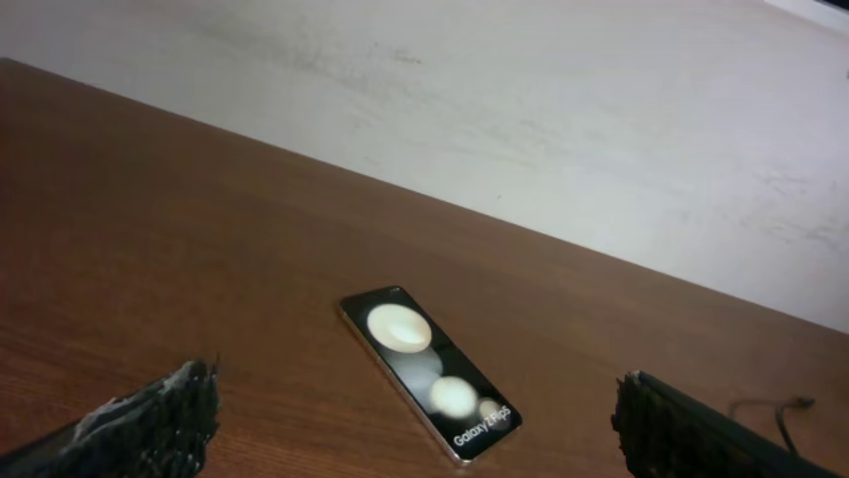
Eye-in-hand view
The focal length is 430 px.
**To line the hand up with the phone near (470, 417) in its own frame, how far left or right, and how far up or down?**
Right: 33 mm, down: 177 mm.

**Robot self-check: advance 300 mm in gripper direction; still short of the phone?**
No.

